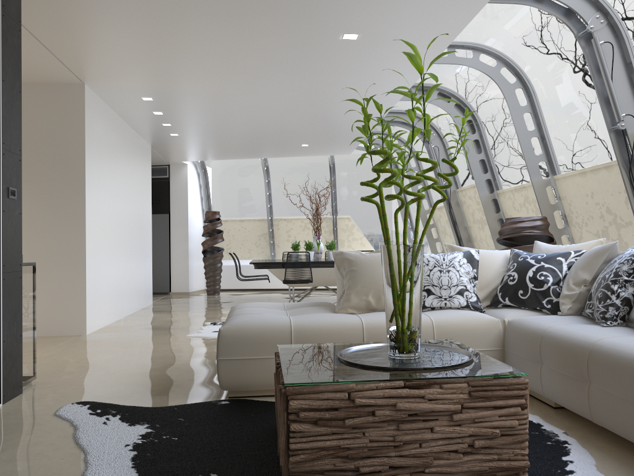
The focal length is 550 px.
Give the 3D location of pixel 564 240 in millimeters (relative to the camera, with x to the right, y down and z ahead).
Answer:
(2931, 26, 6507)

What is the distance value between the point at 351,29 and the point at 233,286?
352 inches

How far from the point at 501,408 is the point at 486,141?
625 centimetres

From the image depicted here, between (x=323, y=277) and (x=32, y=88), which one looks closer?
(x=32, y=88)

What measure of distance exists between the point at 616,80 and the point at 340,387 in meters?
4.12

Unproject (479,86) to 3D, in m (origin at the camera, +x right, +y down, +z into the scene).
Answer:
(2.14, -1.99, 7.23)

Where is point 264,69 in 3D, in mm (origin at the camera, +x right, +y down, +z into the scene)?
(-575, -1832, 5961)

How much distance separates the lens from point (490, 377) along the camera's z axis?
217 cm

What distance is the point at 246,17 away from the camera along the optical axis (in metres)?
4.64

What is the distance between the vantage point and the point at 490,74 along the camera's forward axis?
6.32 meters

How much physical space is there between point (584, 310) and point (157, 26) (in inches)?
160

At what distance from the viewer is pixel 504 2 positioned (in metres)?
4.74

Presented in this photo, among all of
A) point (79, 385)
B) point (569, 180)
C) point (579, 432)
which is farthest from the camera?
point (569, 180)

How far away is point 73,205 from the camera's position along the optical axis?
632 centimetres

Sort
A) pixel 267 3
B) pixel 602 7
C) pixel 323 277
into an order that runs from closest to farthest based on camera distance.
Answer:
pixel 267 3
pixel 602 7
pixel 323 277

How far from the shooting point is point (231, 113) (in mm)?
7857

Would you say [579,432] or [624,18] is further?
[624,18]

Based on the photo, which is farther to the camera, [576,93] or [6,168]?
[576,93]

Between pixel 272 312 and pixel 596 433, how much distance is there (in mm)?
2185

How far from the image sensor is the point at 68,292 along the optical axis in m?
6.29

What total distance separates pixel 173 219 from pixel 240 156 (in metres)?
2.25

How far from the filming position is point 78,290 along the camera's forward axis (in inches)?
248

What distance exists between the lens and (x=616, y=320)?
9.66 feet
